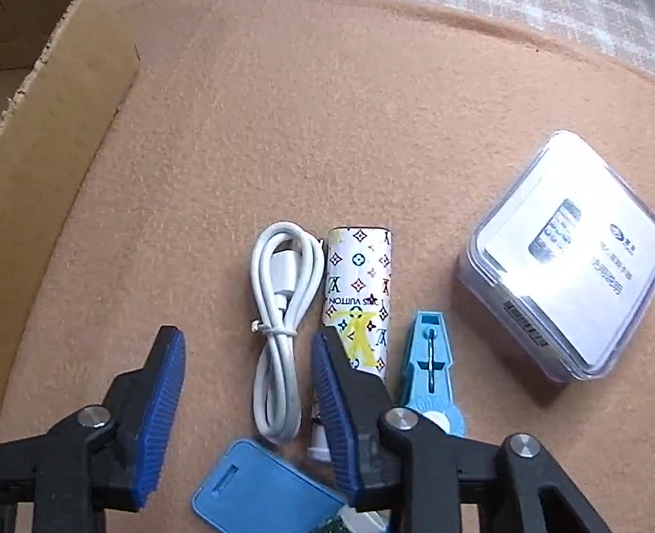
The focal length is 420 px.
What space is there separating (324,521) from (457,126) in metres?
0.159

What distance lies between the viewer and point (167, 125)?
7.13 inches

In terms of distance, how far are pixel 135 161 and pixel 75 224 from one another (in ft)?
0.137

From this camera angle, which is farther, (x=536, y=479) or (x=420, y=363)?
(x=420, y=363)

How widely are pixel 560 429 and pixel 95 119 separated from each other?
0.239m

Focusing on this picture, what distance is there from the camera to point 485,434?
135 millimetres

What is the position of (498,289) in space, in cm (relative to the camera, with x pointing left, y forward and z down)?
(-5.7, 13.0, 0.8)

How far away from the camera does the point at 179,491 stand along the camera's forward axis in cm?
13.4

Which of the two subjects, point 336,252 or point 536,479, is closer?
point 536,479

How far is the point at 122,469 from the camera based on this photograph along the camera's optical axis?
0.204 ft

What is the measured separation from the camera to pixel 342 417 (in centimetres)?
8.1

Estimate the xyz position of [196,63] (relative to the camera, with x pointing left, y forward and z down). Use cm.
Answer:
(6.5, 19.2, -10.6)

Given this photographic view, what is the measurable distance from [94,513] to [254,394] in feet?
0.288

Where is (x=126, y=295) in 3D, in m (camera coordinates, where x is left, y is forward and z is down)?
(0.081, 0.158, 0.013)

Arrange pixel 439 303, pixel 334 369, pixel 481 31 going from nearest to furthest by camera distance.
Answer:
1. pixel 334 369
2. pixel 439 303
3. pixel 481 31

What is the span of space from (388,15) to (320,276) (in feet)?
0.480

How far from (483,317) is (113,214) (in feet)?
0.526

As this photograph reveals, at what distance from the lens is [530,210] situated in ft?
0.429

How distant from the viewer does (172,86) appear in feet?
0.619

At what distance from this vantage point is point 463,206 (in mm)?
159

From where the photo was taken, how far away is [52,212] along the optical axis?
0.154 meters

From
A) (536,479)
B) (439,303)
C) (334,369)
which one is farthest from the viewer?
(439,303)
